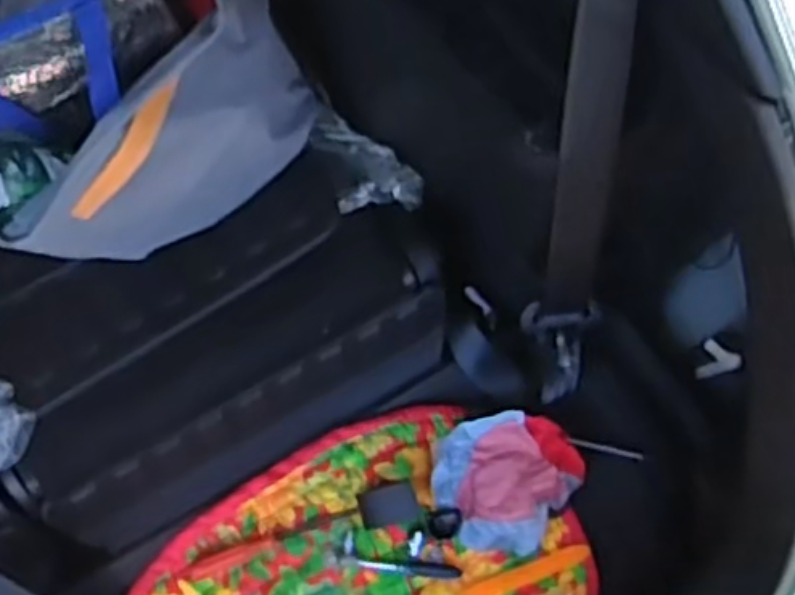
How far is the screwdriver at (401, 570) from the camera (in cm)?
106.3
